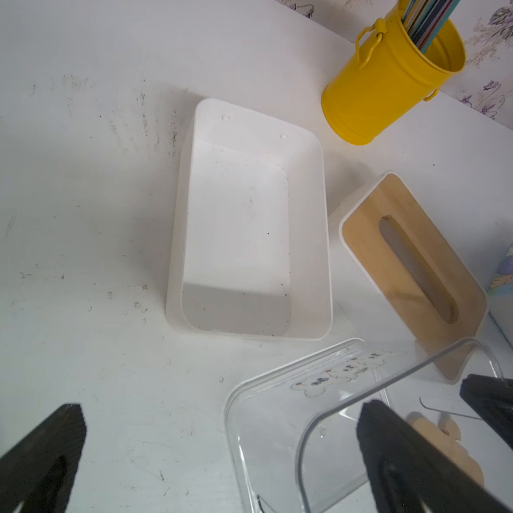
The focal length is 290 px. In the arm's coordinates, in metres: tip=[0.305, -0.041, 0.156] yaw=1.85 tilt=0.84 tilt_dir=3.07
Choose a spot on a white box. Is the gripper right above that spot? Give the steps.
White box: pixel (249, 285)
Going straight down, the gripper lands at: (156, 376)
Offset right in the image ≈ 0.082 m
Offset up in the image ≈ 0.073 m
Image right, in the arm's axes = (cos(yaw), sin(yaw)) = (cos(1.85), sin(1.85)) = (-0.276, 0.961)
Image up, in the arm's axes = (-sin(yaw), cos(yaw)) = (-0.961, -0.276)
Move = offset right × image right + offset up × image up = 0.082 × (-0.276, 0.961) + 0.073 × (-0.961, -0.276) = (-0.093, 0.059) m
Target = tip + move = (0.305, -0.041) + (-0.093, 0.059) = (0.212, 0.018) m
Distance to move = √((-0.093)² + 0.059²) = 0.110 m
Lined up (within 0.02 m)? 0.110 ≥ 0.02, so no
